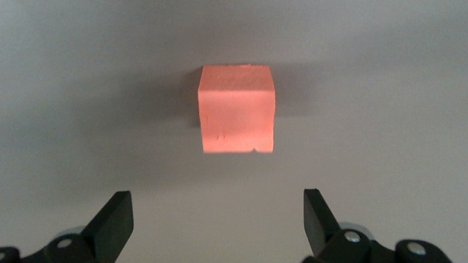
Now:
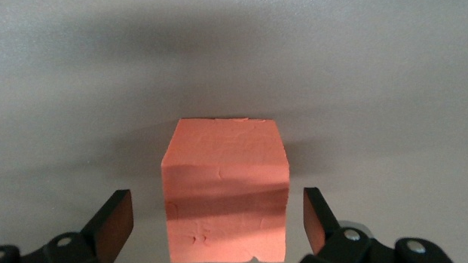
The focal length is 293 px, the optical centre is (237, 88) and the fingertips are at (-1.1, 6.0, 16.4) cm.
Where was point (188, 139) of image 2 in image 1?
[212, 77]
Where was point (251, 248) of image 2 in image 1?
[252, 143]
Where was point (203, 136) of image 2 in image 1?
[221, 76]
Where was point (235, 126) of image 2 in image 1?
[242, 70]
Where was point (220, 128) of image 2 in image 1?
[232, 71]
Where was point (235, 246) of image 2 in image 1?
[243, 141]
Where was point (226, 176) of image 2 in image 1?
[237, 100]
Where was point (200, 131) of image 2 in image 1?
[218, 72]
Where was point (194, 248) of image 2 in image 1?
[218, 143]
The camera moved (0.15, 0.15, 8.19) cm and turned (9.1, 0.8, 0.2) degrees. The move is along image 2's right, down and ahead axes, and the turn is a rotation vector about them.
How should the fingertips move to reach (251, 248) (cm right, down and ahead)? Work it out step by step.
In image 1: (252, 143)
Lens distortion: small
Corrected for the turn = (252, 143) rotated by (-9.1, -0.8, -0.2) degrees = (249, 193)
Shift in y = 193 - 248 = -55 px
Pixels from centre = 193 - 88 = 105 px
Depth = (focal length * move down - pixels from centre * move ahead) / shift = (293 * 0.15 - 105 * 8.19) / (-55) = (43.95 - 859.95) / (-55) = -816 / (-55) = 14.8 cm
Right of the camera = (x - centre x) * depth / focal length = (251 - 237) * 14.8 / 293 = 0.7 cm
Down from the camera = (y - centre y) * depth / focal length = (248 - 88) * 14.8 / 293 = 8.1 cm
From the fingertips = (right, down, depth) - fingertips = (0.7, 8.1, 14.8) - (-1.1, 6.0, 16.4) = (1.8, 2.1, -1.6) cm
Between the fingers? no
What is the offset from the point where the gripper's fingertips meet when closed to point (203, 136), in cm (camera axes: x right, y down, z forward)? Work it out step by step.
In image 1: (221, 76)
Lens distortion: small, but the shift is too small to rely on once the turn is undone
Estimated depth: about 16.3 cm
Right of the camera = (x - centre x) * depth / focal length = (203 - 237) * 16.3 / 293 = -1.9 cm
Down from the camera = (y - centre y) * depth / focal length = (136 - 88) * 16.3 / 293 = 2.7 cm
From the fingertips = (right, down, depth) - fingertips = (-1.9, 2.7, 16.3) - (-1.1, 6.0, 16.4) = (-0.8, -3.3, -0.1) cm
Between the fingers? no
